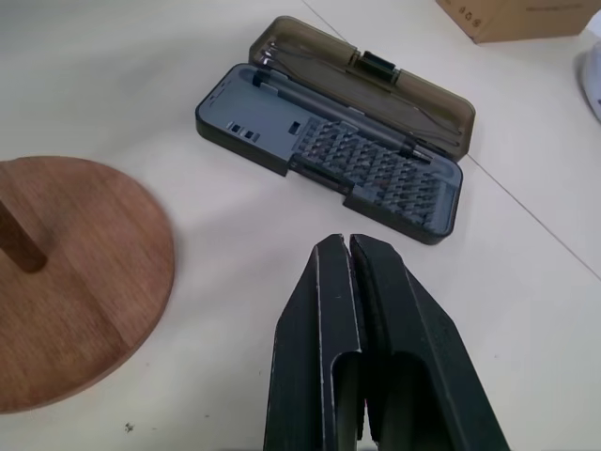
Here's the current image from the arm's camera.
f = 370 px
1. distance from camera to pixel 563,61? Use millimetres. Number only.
489
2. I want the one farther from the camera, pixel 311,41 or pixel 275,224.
pixel 311,41
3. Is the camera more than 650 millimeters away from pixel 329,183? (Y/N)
N
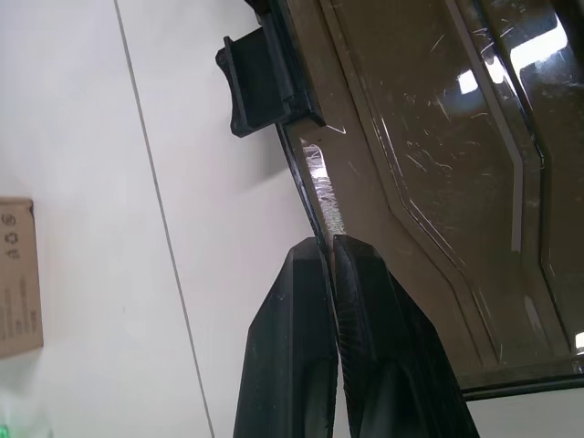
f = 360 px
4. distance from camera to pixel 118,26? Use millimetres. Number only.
202
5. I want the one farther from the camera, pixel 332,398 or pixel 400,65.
pixel 400,65
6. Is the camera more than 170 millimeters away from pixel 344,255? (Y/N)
N
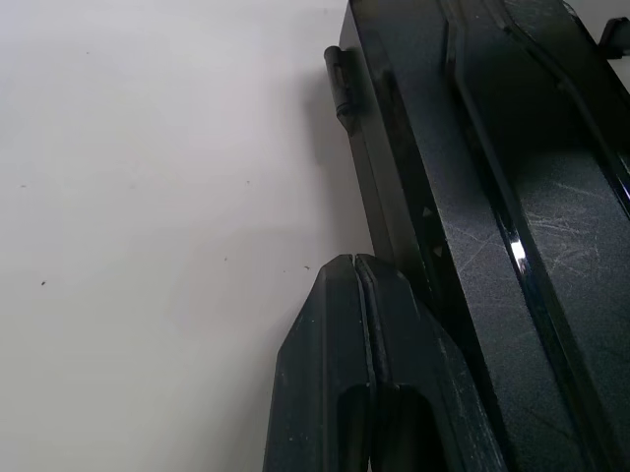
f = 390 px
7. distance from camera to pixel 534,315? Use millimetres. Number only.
71
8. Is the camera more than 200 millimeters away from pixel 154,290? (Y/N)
N
